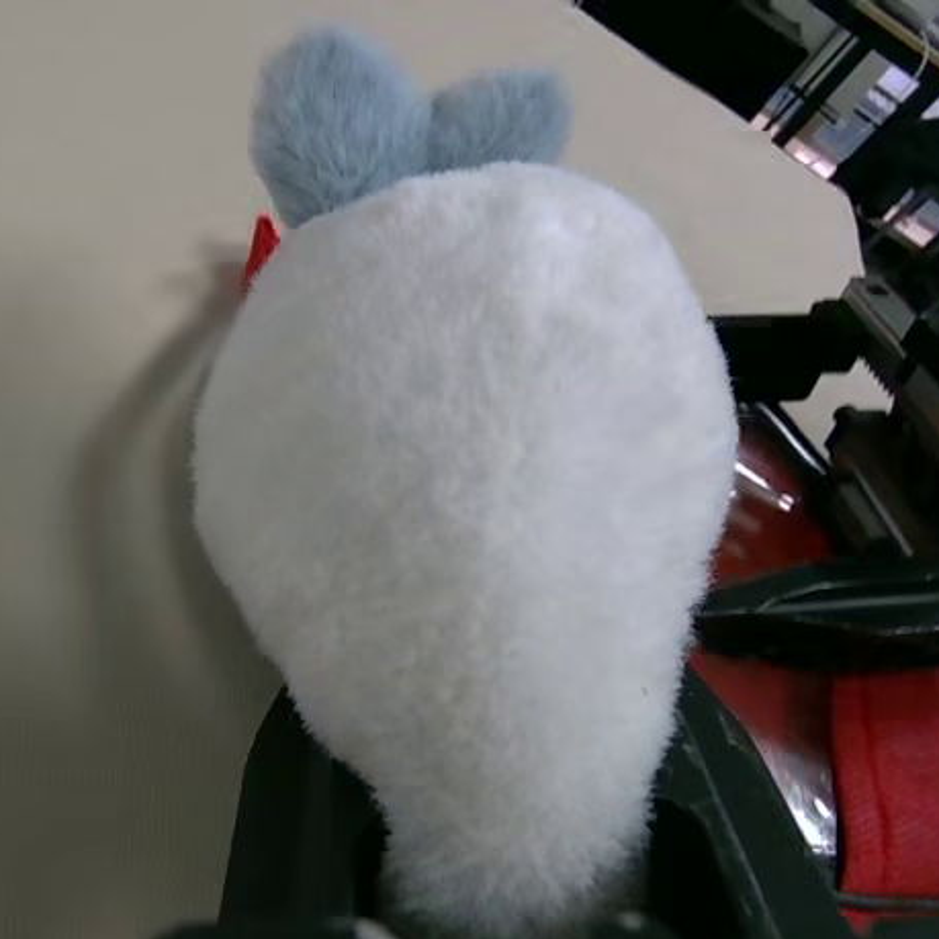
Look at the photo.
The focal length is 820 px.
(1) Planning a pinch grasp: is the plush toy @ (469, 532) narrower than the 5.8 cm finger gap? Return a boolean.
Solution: true
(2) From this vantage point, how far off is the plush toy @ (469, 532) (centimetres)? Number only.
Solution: 6
